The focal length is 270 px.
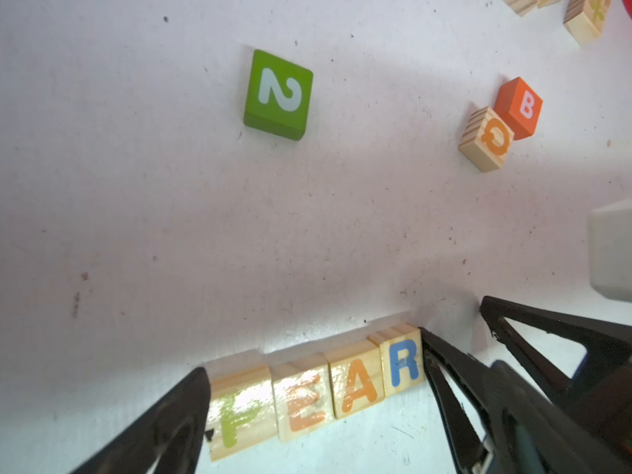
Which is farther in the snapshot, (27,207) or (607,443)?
(27,207)

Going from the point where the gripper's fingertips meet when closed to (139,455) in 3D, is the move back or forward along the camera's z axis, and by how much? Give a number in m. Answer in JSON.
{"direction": "back", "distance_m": 0.028}

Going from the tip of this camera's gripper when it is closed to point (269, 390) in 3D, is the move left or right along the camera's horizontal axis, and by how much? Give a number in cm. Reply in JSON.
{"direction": "left", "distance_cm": 2.9}

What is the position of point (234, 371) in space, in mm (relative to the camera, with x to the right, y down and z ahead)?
(-39, 62, 135)

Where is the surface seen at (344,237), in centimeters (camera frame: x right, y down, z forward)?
(1.7, 0.0, 15.5)

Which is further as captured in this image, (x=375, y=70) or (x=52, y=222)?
(x=375, y=70)

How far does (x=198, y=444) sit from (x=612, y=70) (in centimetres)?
42.8

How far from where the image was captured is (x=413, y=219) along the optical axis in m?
0.17

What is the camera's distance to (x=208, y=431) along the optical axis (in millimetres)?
121

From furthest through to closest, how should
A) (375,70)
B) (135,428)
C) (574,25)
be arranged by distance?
(574,25) > (375,70) > (135,428)

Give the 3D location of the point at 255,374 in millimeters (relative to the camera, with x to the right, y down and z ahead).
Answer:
(-28, 61, 129)

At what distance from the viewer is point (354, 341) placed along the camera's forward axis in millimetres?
157

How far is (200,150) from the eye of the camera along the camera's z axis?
0.13 m

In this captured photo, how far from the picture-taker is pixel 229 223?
13.6cm

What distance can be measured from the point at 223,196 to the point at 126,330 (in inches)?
2.73

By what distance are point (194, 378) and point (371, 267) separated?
10.4cm

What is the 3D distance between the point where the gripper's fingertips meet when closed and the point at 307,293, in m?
0.06

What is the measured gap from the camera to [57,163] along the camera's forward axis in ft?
0.38

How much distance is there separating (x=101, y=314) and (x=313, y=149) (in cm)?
12.2

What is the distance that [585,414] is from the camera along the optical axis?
97 mm

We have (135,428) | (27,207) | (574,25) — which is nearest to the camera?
(135,428)

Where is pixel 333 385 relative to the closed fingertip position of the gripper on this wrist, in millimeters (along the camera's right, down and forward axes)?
(2, 23, 43)

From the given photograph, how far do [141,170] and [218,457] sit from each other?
12.5cm

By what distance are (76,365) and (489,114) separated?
258mm

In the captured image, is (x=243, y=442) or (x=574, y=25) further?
(x=574, y=25)

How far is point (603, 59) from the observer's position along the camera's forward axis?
234 mm

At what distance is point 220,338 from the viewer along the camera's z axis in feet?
0.45
